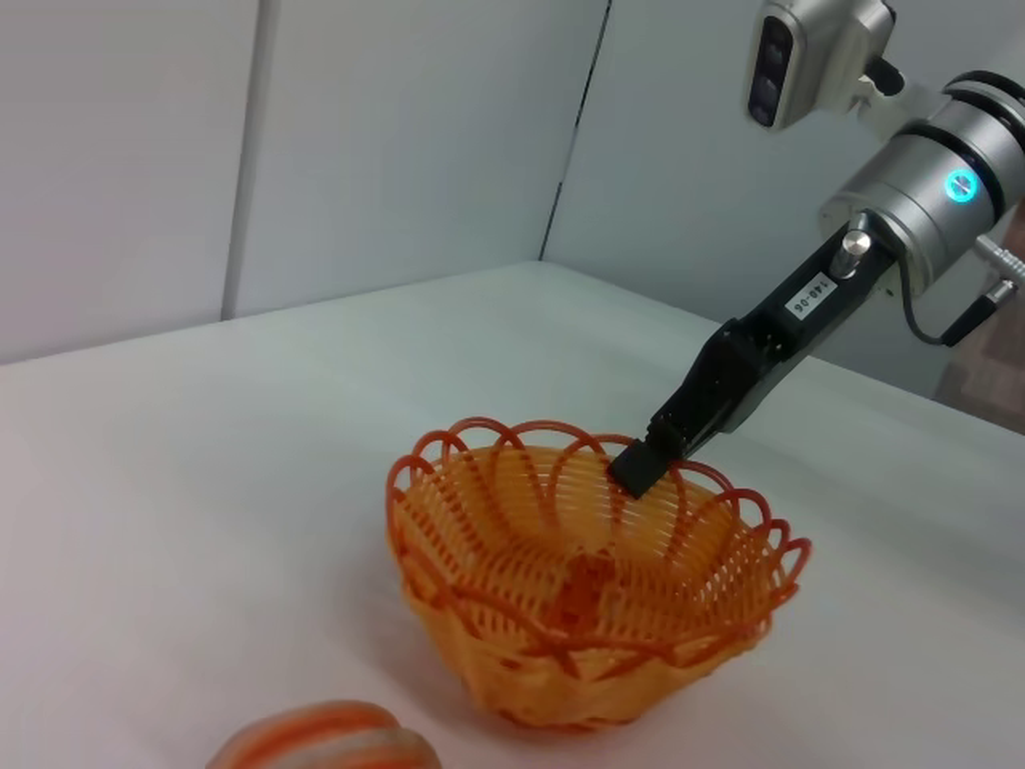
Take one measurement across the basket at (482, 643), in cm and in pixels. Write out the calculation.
Physical size ≈ 12.1 cm
Opposite edges: (386, 511), (752, 647)
Size in pixels = √((752 − 386)² + (647 − 511)²) = 390 px
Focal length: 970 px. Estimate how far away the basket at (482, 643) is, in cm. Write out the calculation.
Depth = focal length × physical size ÷ size in pixels = 970 × 12.1 ÷ 390 = 30.1 cm
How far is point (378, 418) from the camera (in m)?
0.489
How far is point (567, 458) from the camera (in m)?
0.381
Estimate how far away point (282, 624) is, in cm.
32.2
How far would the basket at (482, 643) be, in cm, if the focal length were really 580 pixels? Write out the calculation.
Depth = focal length × physical size ÷ size in pixels = 580 × 12.1 ÷ 390 = 18.0 cm
